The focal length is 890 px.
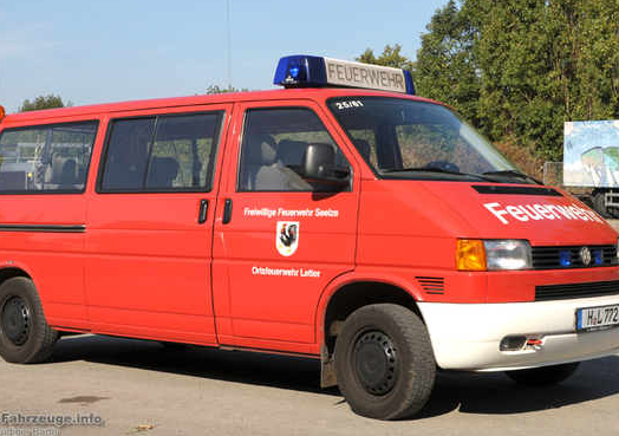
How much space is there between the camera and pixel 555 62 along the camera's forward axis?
43.4m

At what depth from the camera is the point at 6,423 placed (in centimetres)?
578

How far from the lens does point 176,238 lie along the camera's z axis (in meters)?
6.88

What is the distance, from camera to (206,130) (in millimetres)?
7001

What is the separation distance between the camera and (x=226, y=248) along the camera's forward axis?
6609 millimetres

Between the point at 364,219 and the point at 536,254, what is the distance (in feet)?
3.73

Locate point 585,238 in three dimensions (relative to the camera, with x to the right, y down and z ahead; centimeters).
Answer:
(187, 14, 604)

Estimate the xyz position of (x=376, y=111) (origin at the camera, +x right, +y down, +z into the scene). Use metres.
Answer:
(0.50, -0.79, 6.60)

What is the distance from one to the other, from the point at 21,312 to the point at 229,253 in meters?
2.75

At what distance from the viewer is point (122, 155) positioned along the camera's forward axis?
7.53 meters

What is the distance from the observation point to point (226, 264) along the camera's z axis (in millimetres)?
6605

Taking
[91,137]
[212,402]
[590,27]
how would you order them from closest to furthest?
1. [212,402]
2. [91,137]
3. [590,27]

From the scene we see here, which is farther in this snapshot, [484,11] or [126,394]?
[484,11]

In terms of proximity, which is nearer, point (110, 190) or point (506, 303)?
point (506, 303)

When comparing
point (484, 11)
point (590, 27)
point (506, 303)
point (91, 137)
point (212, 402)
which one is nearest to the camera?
point (506, 303)

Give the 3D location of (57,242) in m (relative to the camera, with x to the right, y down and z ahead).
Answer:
(-2.22, 0.22, 7.81)

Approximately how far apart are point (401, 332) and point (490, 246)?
0.80m

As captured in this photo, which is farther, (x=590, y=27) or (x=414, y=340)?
(x=590, y=27)

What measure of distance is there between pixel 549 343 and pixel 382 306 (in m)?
1.10

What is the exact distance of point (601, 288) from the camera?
20.2ft

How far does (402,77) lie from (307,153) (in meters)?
2.27

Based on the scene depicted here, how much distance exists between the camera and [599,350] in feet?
20.3

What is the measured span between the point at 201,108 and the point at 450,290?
8.75 feet
